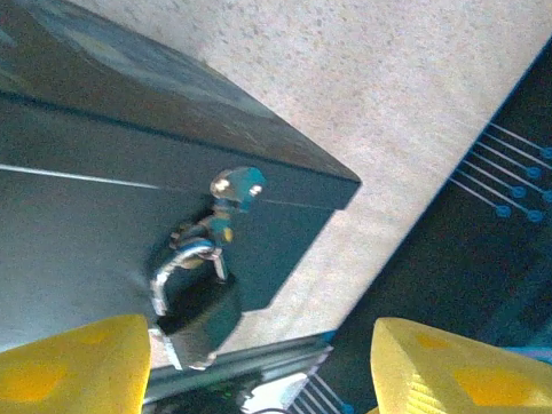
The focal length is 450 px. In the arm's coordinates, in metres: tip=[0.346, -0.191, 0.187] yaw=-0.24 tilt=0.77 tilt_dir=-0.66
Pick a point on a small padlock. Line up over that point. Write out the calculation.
Small padlock: at (196, 325)
Spot straight below the gripper: (140, 212)
Offset right in the image ≈ 0.005 m
Offset up in the image ≈ -0.053 m
Image right, in the arm's axes = (cos(yaw), sin(yaw)) = (cos(-0.24), sin(-0.24)) = (0.971, -0.238)
Image up, in the arm's axes = (-sin(yaw), cos(yaw)) = (0.238, 0.971)
Move = offset right · image right + offset up · image up = 0.005 · (0.971, -0.238) + (-0.053) · (0.238, 0.971) = (-0.008, -0.053) m
New position = tip + move = (0.346, -0.191) + (-0.008, -0.053) = (0.338, -0.244) m
Distance to move = √((-0.008)² + (-0.053)²) = 0.054 m
Already lined up (within 0.02 m)? 0.054 ≥ 0.02, so no
